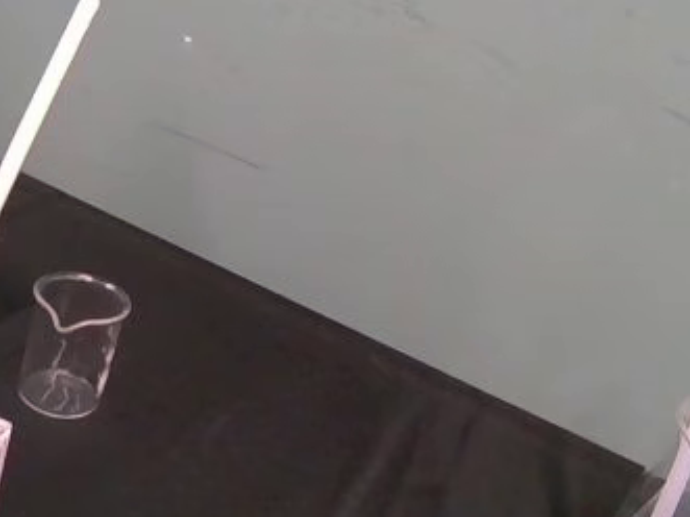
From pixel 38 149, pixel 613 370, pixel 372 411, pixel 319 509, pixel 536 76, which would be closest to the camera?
pixel 319 509

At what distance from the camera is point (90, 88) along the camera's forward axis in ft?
2.60

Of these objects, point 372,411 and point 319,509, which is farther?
point 372,411

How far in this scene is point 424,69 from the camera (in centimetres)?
71.5

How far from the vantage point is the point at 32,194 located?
0.50m

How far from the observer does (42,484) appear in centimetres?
29.3

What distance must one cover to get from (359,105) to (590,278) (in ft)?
0.83

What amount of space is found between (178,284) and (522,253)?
37.7 centimetres

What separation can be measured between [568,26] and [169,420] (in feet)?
1.60

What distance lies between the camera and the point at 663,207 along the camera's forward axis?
2.317 ft

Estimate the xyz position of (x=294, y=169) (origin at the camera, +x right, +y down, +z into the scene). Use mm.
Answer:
(-48, -83, 770)

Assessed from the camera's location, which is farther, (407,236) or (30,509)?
(407,236)

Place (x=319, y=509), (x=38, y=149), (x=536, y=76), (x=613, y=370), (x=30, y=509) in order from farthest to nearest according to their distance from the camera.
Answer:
(x=38, y=149)
(x=613, y=370)
(x=536, y=76)
(x=319, y=509)
(x=30, y=509)

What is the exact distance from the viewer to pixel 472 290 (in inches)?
30.14

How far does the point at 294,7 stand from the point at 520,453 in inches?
17.81

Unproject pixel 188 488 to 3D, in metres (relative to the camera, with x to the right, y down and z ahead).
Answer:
(-0.062, 0.092, 0.321)

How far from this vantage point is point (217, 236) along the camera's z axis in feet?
2.66

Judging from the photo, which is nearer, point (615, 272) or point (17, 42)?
point (615, 272)

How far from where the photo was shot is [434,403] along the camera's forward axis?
17.77 inches

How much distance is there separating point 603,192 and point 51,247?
1.527 ft

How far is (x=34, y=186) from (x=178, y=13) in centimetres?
30.5

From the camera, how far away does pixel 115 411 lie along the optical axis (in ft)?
1.13

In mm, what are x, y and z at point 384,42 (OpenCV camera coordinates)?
(33, -185, 715)
